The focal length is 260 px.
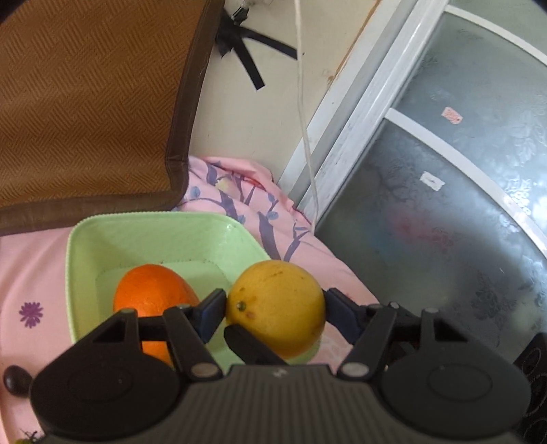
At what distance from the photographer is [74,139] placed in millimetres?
222

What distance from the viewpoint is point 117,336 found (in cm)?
7.6

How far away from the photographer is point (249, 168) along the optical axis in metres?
0.424

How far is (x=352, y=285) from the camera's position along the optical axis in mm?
355

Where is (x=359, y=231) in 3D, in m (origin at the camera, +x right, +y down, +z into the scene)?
(0.152, -0.008, 0.473)

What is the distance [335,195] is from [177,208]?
0.304 m

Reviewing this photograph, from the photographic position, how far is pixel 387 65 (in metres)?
0.374

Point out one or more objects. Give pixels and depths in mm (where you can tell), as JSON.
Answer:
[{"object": "white cable", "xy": [301, 107]}, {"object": "dark plum", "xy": [15, 381]}, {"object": "pink floral cloth", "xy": [31, 266]}, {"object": "orange", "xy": [154, 294], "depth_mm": 137}, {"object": "frosted glass door", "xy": [444, 205]}, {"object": "light green bowl", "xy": [82, 246], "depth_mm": 159}]

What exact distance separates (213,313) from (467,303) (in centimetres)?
40.9

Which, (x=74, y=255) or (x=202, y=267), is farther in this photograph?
(x=202, y=267)

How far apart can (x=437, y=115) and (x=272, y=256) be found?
0.353m

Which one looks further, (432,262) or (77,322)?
(432,262)

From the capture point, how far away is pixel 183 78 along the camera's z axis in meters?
0.263

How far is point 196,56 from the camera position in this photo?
25.3 centimetres

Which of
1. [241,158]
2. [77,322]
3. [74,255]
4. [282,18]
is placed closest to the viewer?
[77,322]

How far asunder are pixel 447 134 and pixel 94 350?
46.7cm

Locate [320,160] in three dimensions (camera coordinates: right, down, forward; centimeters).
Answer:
(8.6, -15.5, 51.3)

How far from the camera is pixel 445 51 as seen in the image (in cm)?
28.7
